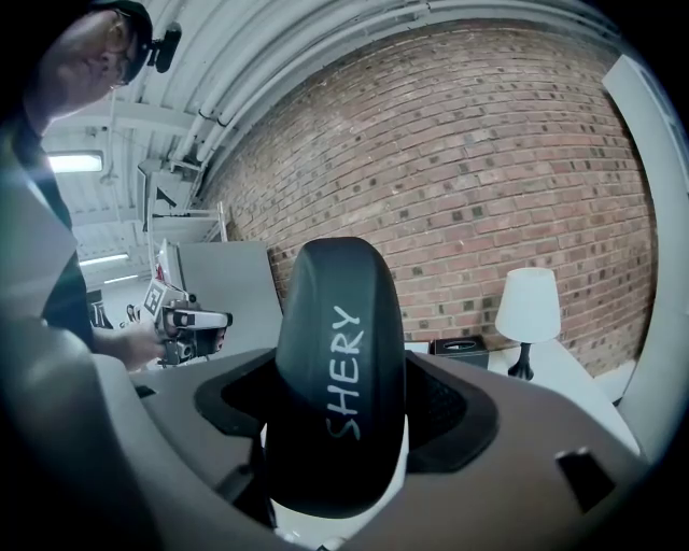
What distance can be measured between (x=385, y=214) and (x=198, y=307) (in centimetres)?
70.7

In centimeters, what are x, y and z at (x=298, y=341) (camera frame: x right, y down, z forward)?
(-2.3, 3.7, 8.0)

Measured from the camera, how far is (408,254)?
650mm

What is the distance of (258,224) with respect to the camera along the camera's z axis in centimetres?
107.4

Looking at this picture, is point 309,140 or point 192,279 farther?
point 309,140

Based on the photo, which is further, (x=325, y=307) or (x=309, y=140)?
(x=309, y=140)

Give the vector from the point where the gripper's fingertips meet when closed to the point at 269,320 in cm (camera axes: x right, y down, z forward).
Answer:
(-42.1, 23.1, 77.5)

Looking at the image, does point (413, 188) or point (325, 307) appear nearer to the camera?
point (325, 307)

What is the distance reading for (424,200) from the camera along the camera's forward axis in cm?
58.5

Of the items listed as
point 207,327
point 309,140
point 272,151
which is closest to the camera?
point 207,327

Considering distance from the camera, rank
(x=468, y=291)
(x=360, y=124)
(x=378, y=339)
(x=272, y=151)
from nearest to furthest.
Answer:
(x=378, y=339) < (x=468, y=291) < (x=360, y=124) < (x=272, y=151)

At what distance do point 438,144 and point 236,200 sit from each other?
1493 millimetres

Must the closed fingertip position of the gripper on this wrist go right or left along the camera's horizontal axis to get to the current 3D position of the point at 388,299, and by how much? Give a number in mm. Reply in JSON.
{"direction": "right", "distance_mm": 32}

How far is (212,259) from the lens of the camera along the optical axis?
25.83 inches

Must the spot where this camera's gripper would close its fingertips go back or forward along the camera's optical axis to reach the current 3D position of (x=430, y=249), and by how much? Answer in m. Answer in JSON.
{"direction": "forward", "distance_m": 0.500}

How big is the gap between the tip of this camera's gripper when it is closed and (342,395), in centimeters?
4.3

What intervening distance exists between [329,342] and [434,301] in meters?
0.68

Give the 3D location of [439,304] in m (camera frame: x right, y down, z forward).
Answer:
(0.406, 0.136, 0.615)

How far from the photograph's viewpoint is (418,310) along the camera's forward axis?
2.173 ft

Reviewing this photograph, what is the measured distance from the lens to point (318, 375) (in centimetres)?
7.0

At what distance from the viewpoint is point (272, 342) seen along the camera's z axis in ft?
2.83

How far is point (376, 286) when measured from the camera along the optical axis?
0.280 feet

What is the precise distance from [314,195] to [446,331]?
0.93 metres

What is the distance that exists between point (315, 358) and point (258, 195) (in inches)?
50.62

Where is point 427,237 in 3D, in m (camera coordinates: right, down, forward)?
(0.343, -0.139, 0.603)

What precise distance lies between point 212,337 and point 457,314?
31.62 inches

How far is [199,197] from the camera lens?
5.497 ft
